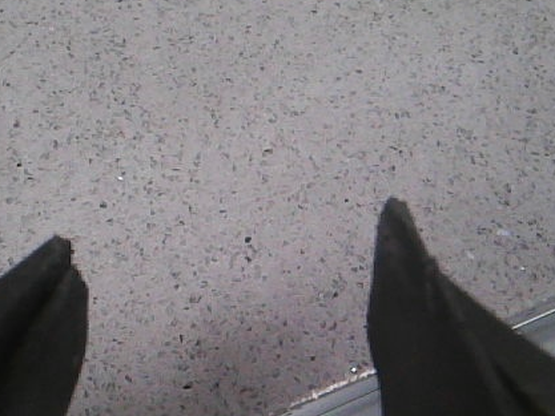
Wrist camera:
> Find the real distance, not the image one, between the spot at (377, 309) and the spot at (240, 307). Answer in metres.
About 0.136 metres
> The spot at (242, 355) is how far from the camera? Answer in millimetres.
About 244 millimetres
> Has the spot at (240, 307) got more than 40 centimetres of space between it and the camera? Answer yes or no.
No
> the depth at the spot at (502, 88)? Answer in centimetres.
About 30.4 centimetres
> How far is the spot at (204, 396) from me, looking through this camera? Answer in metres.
About 0.237 metres
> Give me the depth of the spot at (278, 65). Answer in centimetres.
About 29.8 centimetres
